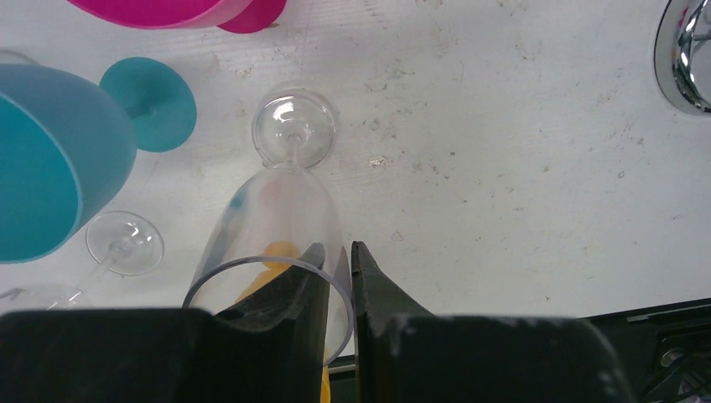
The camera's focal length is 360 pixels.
From the lens, pixel (83,147) is about 6.0 in away.
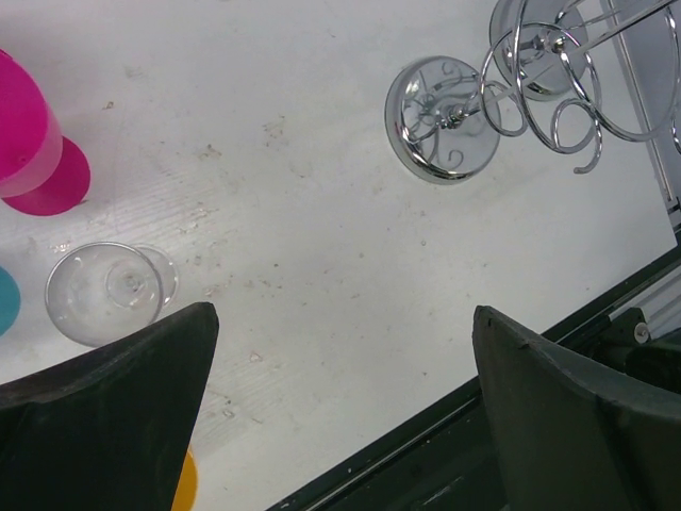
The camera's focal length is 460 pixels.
From the lens, pixel (187,402) is about 5.0 in away.
